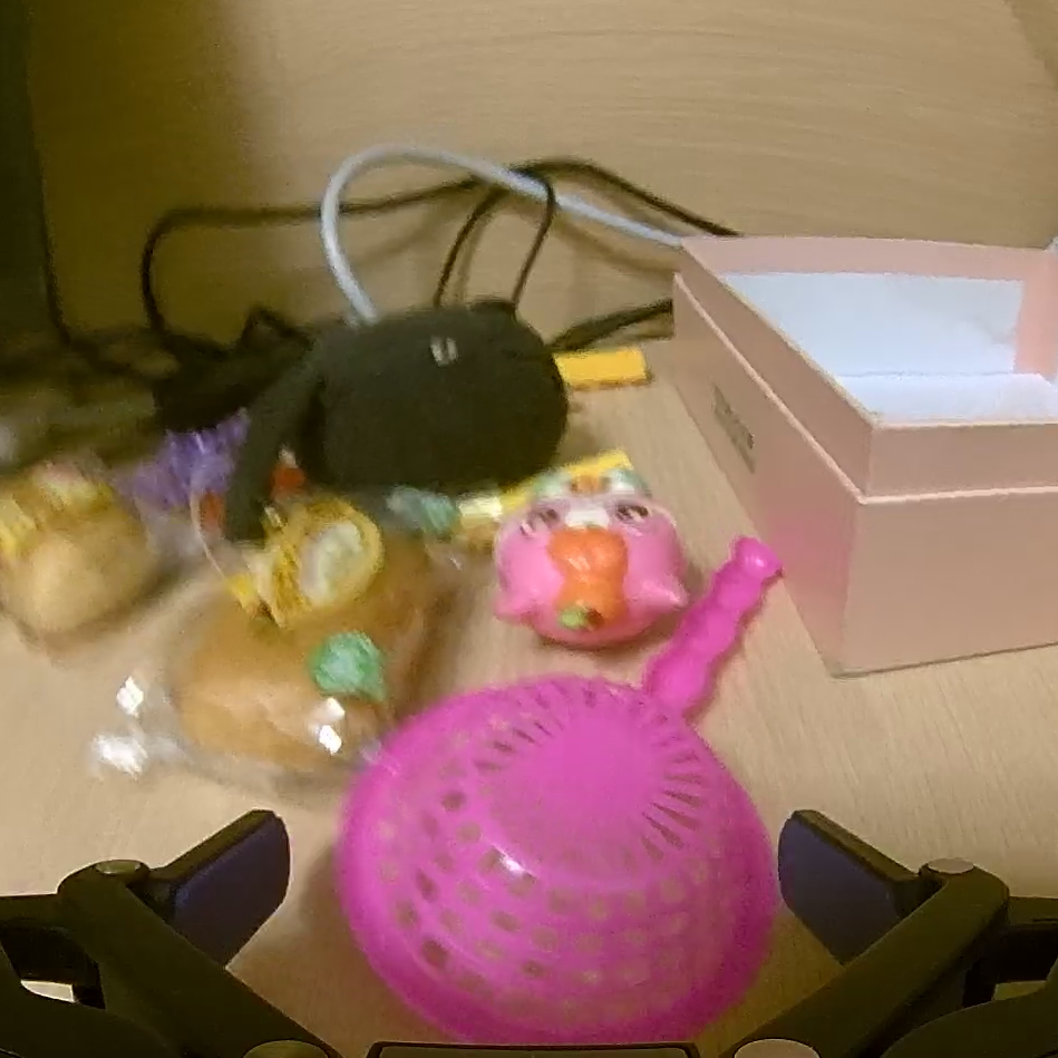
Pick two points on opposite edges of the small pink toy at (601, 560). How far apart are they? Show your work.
True span ≈ 4.6 cm
Edge pixels: (497, 571), (682, 552)
Span in pixels = √((682 − 497)² + (571 − 552)²) = 186 px
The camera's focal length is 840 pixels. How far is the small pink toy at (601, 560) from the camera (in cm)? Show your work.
Depth = focal length × true span / span in pixels = 840 × 4.6 / 186 = 20.8 cm
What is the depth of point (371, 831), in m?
0.132
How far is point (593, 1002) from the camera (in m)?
0.112
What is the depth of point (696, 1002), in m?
0.116
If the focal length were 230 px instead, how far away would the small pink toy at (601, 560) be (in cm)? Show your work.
Depth = focal length × true span / span in pixels = 230 × 4.6 / 186 = 5.7 cm
